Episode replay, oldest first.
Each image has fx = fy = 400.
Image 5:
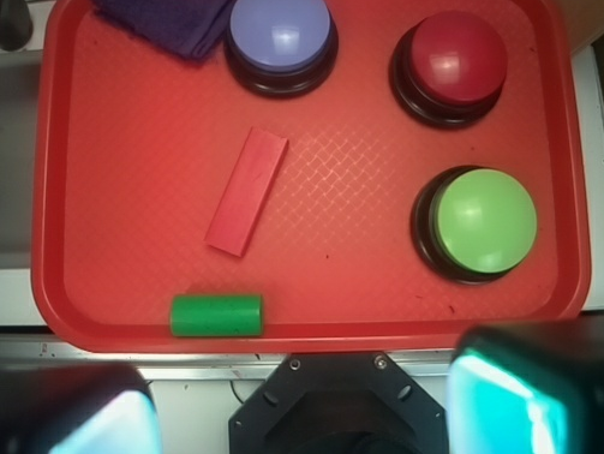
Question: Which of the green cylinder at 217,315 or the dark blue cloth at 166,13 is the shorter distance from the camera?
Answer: the green cylinder

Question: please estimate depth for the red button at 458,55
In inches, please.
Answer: around 10.5 in

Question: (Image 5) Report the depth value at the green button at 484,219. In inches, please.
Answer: around 10.1 in

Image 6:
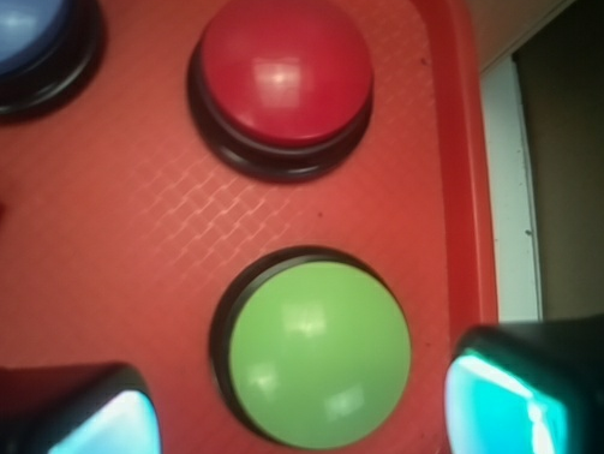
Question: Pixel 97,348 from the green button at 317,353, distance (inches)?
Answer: around 3.7 in

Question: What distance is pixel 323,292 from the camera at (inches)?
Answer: around 5.8 in

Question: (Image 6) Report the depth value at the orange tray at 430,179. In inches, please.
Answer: around 7.8 in

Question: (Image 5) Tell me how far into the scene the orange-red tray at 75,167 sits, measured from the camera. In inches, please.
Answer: around 11.5 in

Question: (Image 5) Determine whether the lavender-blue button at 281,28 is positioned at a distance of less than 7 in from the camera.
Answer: no

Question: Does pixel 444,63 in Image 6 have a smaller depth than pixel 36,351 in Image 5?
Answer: yes

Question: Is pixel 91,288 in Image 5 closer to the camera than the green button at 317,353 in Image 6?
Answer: no

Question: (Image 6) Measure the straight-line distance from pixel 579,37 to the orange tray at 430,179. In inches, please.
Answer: around 4.0 in

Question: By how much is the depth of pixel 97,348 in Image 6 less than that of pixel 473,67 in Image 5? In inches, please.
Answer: 4.2 in

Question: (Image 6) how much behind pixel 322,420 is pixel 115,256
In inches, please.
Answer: around 1.1 in

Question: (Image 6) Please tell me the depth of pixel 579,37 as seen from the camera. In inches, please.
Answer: around 7.3 in

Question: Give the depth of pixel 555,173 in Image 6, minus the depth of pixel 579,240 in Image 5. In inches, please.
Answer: -2.9 in

